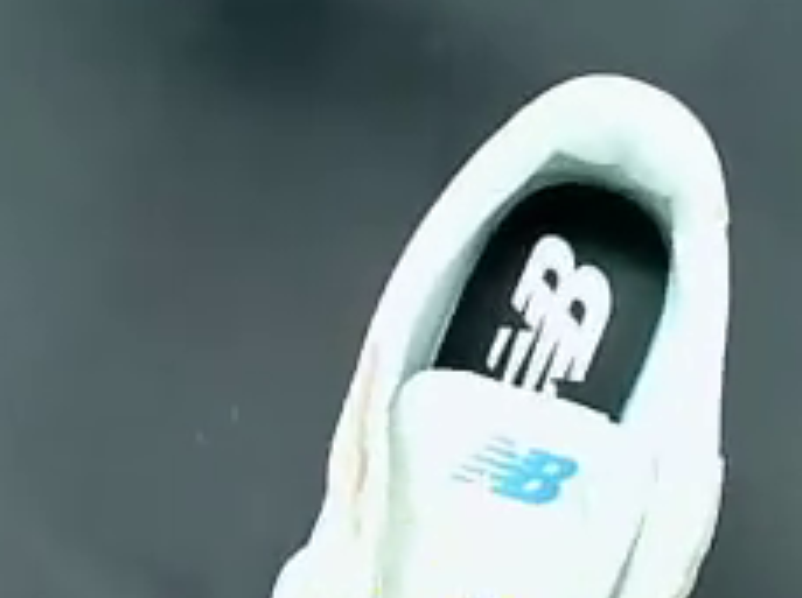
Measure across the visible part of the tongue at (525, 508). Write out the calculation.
Physical span ≈ 5.2 cm
Edges: (395, 499), (639, 516)
Span in pixels = √((639 - 395)² + (516 - 499)²) = 245 px
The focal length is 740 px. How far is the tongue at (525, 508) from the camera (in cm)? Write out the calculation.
Depth = focal length · physical span / span in pixels = 740 · 5.2 / 245 = 15.7 cm
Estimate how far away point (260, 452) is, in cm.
25.2
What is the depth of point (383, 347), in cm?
17.7
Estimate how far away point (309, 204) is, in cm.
26.7
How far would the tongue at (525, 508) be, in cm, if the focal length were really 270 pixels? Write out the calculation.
Depth = focal length · physical span / span in pixels = 270 · 5.2 / 245 = 5.7 cm
